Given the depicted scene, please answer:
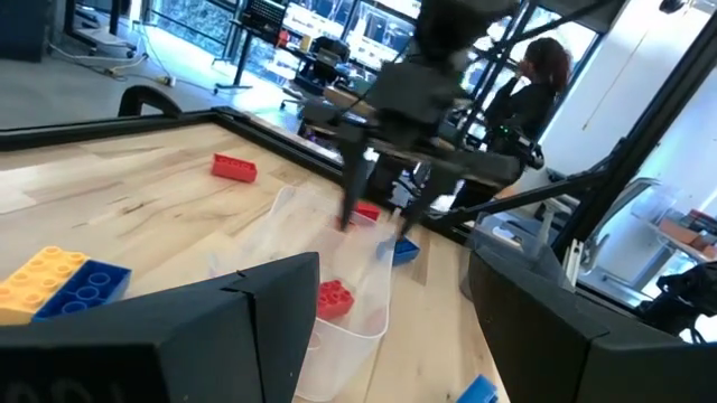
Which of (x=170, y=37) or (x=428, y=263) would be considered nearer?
(x=428, y=263)

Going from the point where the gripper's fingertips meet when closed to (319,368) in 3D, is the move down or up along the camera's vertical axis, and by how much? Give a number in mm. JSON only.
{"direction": "down", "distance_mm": 104}

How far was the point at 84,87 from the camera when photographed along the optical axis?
2.74 metres

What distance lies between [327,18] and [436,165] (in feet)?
13.75

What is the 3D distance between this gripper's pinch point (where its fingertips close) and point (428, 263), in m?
0.49

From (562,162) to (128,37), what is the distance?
497.9 cm

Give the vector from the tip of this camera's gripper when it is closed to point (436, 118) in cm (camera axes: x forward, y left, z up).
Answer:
(14.3, -4.2, 8.0)

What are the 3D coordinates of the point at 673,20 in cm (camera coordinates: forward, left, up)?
(349.2, -302.4, 179.1)

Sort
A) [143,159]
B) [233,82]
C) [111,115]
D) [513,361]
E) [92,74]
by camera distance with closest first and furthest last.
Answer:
[513,361]
[143,159]
[111,115]
[92,74]
[233,82]

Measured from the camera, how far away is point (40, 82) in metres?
2.51

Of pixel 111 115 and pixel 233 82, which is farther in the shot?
pixel 233 82

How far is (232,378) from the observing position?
52 mm

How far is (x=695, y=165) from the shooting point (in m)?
3.33

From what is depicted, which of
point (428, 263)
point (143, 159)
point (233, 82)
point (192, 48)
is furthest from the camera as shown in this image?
point (192, 48)

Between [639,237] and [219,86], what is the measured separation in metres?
4.58

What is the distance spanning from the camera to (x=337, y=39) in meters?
3.70

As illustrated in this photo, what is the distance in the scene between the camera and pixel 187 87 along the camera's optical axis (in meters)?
3.62

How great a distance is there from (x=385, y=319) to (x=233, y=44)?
4912mm

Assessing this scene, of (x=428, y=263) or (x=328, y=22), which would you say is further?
(x=328, y=22)

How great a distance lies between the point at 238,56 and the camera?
4.46 metres

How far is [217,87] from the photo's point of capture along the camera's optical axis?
389.9 centimetres

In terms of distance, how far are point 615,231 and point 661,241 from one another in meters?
0.39

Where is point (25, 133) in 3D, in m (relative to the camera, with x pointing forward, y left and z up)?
(0.406, 0.381, 0.081)

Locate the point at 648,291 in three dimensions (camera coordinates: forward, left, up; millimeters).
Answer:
(3500, -2788, -845)

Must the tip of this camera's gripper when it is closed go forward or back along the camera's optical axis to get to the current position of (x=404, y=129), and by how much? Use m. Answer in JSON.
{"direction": "forward", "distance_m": 0.185}

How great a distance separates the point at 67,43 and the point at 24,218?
4.08 metres

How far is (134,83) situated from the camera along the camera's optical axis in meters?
3.23
